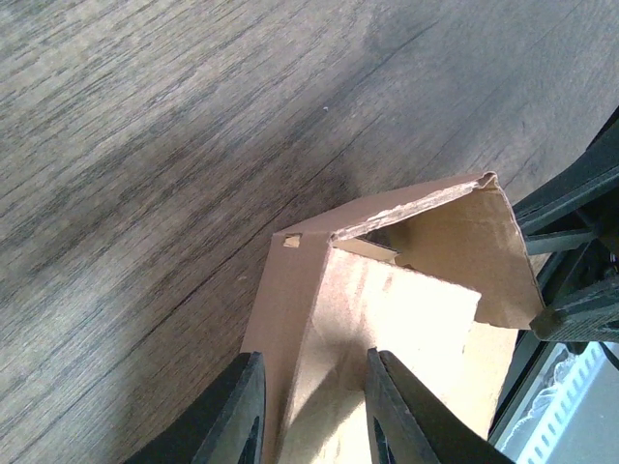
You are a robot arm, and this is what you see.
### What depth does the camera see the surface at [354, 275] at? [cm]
9.2 cm.

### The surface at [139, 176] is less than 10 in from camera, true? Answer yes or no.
Yes.

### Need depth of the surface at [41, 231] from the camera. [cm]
13.5 cm.

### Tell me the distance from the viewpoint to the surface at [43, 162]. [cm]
13.3 cm.

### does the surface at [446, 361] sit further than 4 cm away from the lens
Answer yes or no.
Yes.

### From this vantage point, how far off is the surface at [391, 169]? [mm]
208 mm.

